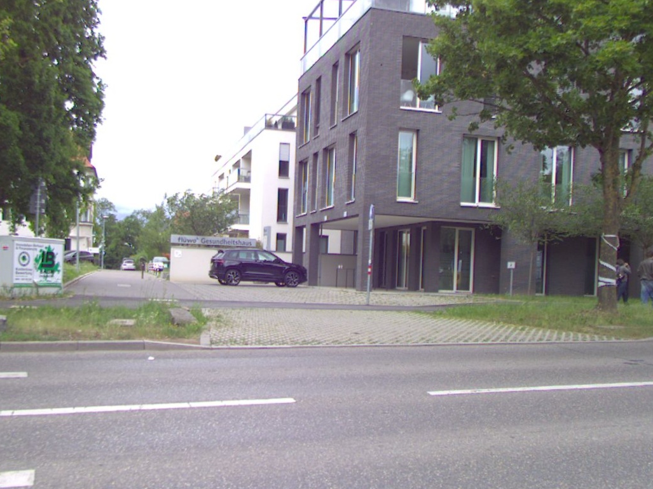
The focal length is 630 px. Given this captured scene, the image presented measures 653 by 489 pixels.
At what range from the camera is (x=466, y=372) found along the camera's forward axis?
8169 millimetres

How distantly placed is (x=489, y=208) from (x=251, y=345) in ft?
60.5

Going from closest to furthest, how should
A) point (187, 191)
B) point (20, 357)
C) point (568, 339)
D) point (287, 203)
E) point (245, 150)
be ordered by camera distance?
point (20, 357) < point (568, 339) < point (187, 191) < point (287, 203) < point (245, 150)

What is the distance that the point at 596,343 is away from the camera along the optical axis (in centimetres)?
1154

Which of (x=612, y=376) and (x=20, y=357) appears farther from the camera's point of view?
(x=612, y=376)

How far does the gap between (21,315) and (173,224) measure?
2084cm

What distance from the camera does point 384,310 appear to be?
16.4 m

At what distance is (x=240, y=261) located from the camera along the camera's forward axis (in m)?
26.5

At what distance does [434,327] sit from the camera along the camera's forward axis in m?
13.0

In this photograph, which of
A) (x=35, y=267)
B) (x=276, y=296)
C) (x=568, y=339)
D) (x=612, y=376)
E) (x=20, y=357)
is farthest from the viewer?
(x=276, y=296)

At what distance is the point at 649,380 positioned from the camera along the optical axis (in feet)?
27.1

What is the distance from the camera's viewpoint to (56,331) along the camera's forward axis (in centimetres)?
887

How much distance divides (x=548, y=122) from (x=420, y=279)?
12095 mm

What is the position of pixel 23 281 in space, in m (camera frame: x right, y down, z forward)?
(-7.47, 0.88, 14.75)

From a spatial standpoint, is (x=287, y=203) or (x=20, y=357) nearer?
(x=20, y=357)

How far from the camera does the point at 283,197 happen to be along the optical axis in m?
44.4

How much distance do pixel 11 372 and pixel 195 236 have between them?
2510 centimetres

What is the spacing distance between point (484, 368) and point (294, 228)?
2499cm

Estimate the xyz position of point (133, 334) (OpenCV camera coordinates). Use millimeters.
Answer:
(-2984, 1334, 9426)

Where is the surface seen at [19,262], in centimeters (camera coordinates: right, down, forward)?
(-750, 42, 1462)

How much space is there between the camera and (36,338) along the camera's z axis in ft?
26.9

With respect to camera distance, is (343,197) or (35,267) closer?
(35,267)

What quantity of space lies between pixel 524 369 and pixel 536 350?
6.80 ft
